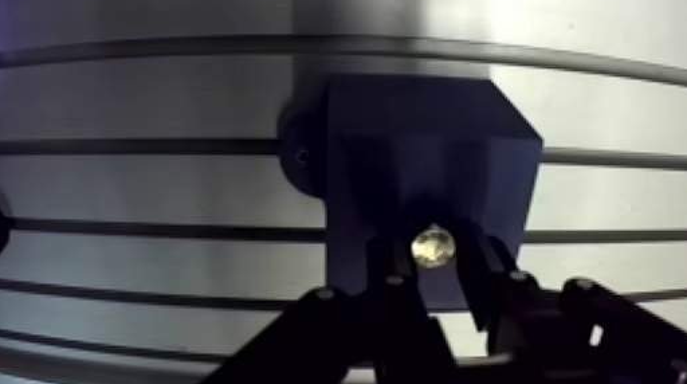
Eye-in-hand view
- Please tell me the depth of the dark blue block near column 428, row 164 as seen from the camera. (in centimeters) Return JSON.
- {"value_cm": 17.3}
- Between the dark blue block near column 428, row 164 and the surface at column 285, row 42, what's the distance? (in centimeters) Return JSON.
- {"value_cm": 9.5}
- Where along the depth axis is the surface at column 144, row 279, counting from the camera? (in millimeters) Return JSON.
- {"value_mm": 283}
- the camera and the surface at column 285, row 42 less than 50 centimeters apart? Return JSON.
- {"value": true}
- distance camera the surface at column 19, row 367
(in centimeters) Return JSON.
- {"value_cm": 31.8}
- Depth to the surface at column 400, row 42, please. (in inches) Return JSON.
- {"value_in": 8.8}
